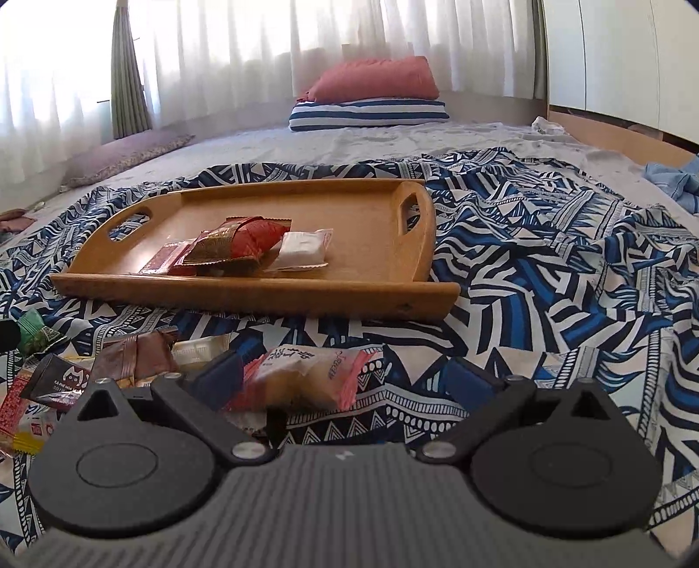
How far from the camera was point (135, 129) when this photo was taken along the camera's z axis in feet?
4.556

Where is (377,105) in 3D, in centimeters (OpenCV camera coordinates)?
(12.5, -67.1, 113.4)

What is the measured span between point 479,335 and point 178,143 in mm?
1700

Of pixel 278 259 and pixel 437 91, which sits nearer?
pixel 278 259

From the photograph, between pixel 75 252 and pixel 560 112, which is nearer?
pixel 75 252

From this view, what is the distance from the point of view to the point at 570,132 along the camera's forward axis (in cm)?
103.3

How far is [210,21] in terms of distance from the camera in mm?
1208

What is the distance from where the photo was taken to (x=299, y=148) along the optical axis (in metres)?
0.817

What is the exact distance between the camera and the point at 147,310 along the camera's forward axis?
0.728 ft

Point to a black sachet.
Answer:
(57,378)

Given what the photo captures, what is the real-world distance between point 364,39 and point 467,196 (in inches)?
56.60

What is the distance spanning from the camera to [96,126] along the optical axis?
3.949ft

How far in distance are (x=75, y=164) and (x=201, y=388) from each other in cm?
166.1

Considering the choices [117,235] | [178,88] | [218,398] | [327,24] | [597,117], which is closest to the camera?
[218,398]

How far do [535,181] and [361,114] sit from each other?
0.860 meters

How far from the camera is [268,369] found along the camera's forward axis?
13.4 centimetres

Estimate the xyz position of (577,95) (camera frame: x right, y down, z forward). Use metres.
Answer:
(0.926, -0.734, 0.896)

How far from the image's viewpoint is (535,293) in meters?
0.204
